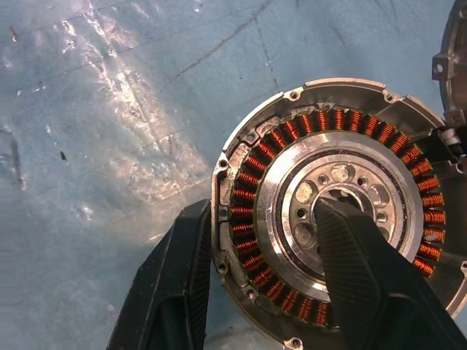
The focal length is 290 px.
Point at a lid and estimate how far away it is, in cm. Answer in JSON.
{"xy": [449, 62], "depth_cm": 11.3}
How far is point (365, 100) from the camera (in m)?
0.105
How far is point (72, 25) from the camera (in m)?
0.128
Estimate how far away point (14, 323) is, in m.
0.105
